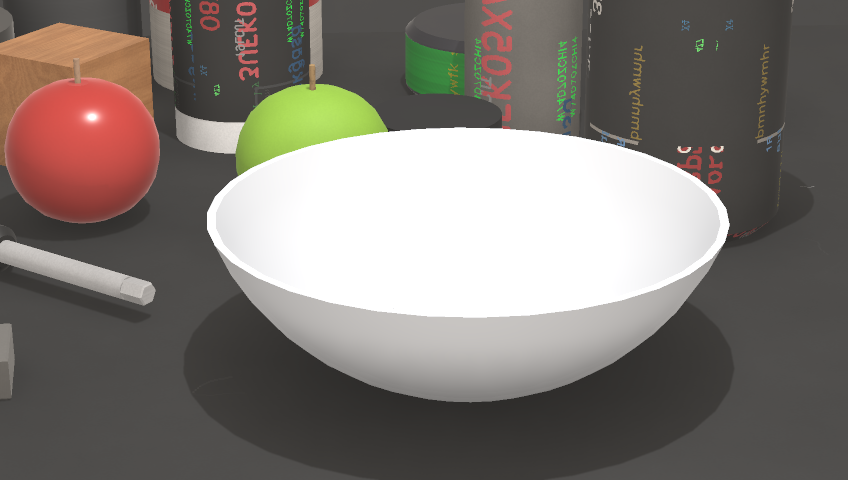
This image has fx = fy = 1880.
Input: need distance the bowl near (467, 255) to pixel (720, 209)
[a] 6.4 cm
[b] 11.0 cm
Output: [b]
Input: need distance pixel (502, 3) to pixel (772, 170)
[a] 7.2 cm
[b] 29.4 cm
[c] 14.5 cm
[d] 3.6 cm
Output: [c]
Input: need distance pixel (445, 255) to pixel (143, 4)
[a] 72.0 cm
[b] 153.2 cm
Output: [a]
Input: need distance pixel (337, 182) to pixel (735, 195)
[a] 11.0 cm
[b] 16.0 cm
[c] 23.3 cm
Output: [b]
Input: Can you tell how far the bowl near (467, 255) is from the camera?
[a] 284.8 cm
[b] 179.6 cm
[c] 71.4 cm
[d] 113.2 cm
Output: [c]
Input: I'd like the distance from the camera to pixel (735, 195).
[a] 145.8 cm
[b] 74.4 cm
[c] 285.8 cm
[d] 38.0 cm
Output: [b]
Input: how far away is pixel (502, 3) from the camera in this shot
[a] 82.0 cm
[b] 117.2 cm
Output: [a]
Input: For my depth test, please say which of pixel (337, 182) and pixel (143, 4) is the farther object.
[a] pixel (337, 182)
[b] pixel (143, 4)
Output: [b]
